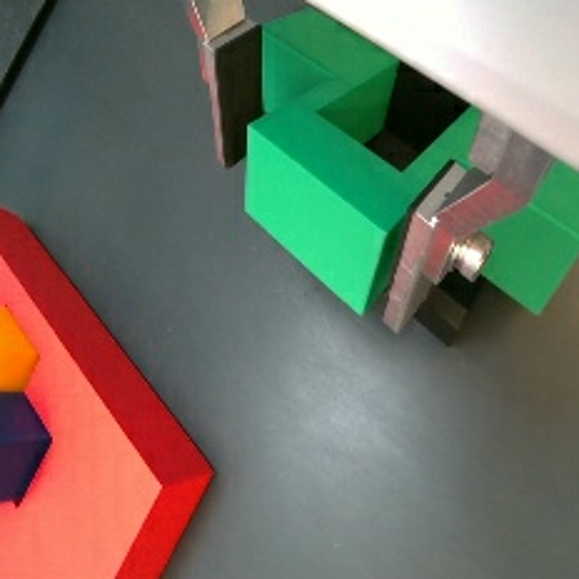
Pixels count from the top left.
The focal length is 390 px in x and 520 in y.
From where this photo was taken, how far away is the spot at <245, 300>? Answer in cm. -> 23.9 cm.
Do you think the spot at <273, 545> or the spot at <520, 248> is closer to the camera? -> The spot at <520, 248>.
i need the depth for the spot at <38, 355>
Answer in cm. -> 21.3 cm.
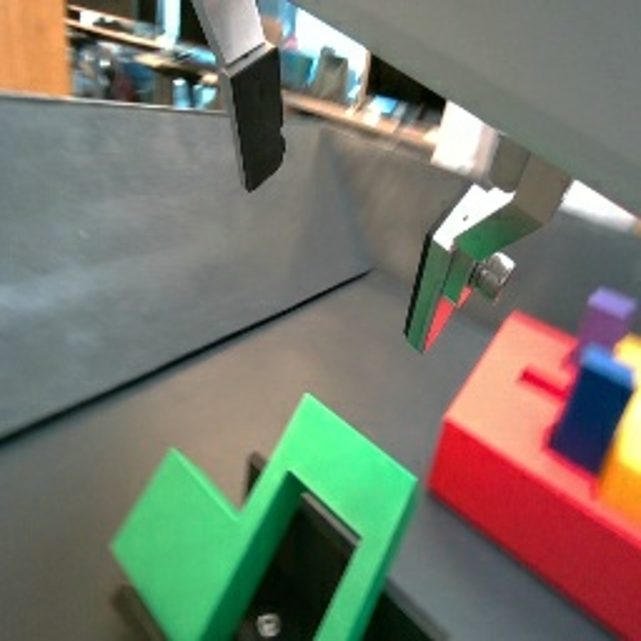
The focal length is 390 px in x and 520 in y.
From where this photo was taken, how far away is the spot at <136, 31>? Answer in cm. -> 304.7 cm.
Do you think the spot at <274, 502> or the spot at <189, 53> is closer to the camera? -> The spot at <274, 502>.
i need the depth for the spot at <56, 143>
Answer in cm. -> 33.7 cm.
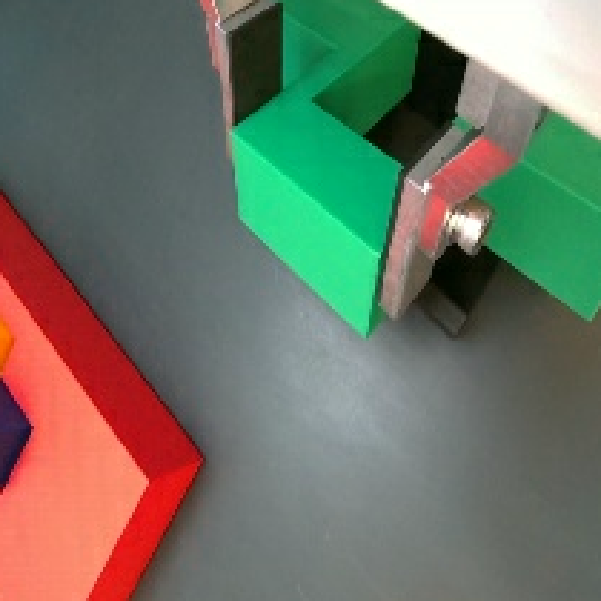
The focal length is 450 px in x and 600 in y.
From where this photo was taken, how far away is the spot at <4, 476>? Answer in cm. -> 22.0 cm.
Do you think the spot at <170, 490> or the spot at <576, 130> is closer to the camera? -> The spot at <576, 130>.
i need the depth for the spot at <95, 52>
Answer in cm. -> 29.4 cm.
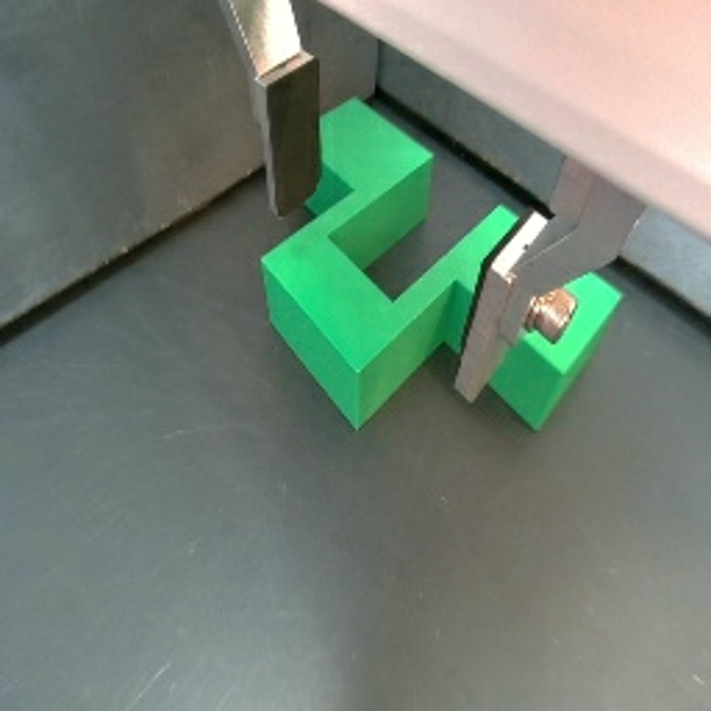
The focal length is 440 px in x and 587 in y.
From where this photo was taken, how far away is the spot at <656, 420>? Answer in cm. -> 18.1 cm.
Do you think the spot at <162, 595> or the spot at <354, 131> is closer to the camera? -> The spot at <162, 595>.
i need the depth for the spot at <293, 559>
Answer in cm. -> 15.4 cm.
